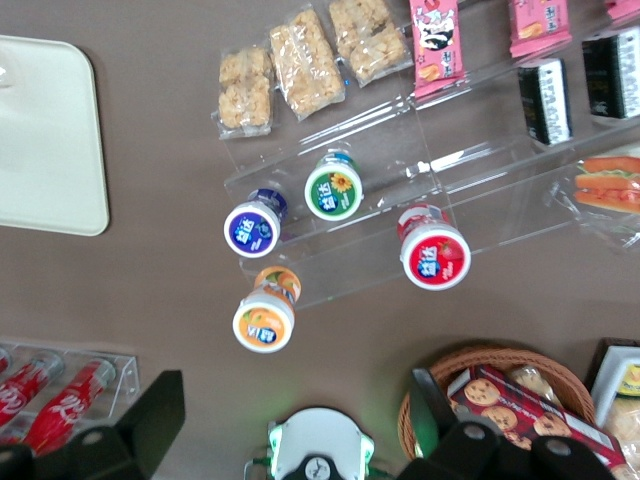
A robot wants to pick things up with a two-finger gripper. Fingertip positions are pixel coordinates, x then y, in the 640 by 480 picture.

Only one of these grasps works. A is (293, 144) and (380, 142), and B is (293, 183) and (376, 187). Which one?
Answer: B

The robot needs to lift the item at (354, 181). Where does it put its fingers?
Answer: [[299, 177], [370, 194]]

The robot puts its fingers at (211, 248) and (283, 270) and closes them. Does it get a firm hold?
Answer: No

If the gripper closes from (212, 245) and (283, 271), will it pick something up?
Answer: No

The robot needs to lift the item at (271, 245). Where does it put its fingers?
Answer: [[228, 202], [289, 246]]

